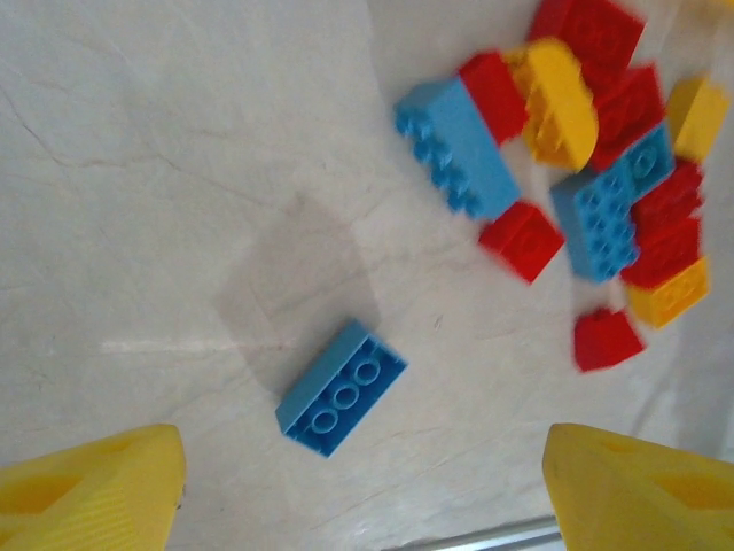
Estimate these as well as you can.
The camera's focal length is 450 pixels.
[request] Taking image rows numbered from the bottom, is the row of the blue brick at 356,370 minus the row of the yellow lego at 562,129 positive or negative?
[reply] negative
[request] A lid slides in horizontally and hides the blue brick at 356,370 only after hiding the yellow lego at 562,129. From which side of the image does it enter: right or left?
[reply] right
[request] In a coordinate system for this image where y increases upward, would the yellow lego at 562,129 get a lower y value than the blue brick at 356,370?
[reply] no
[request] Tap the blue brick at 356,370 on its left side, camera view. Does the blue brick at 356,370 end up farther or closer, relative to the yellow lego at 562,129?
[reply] closer
